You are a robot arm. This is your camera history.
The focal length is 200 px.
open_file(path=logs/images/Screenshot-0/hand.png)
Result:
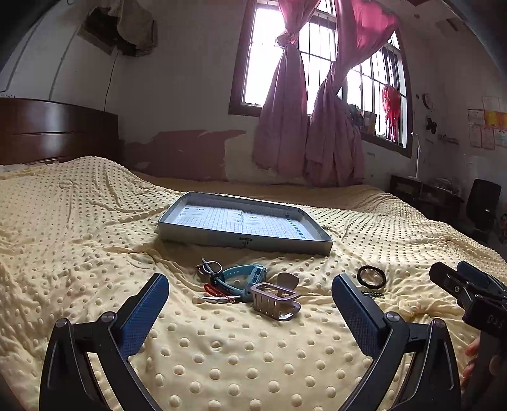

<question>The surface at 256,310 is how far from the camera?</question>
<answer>about 8.8 inches</answer>
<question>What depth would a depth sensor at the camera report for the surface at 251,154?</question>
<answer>about 52.0 inches</answer>
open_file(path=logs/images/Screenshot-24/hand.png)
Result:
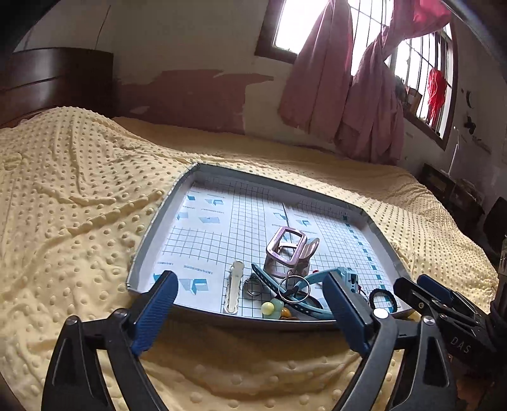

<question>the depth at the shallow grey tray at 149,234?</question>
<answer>about 6.6 inches</answer>
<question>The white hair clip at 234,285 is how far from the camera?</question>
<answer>about 7.2 inches</answer>
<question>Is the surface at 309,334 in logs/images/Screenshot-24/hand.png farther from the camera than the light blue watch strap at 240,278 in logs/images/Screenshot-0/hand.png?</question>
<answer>no</answer>
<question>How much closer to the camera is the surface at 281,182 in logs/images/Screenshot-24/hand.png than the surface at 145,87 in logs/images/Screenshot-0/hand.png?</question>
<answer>28.1 inches</answer>
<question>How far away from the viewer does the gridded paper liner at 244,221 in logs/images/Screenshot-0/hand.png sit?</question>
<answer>about 19.6 inches</answer>
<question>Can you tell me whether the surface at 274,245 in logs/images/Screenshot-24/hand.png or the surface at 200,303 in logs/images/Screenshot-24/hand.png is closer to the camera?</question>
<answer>the surface at 200,303 in logs/images/Screenshot-24/hand.png</answer>
